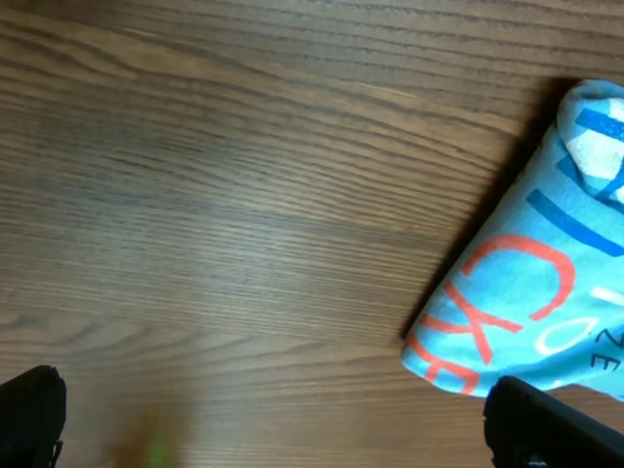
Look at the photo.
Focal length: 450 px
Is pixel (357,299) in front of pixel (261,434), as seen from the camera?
yep

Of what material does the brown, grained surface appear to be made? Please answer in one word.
Wood

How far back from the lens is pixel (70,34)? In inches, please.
6.7

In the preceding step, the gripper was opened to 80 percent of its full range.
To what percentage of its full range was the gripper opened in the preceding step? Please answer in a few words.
80 percent

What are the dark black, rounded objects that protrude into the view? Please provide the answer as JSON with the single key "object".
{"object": "gripper fingers"}

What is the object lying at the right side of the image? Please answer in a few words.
A folded blue cloth item

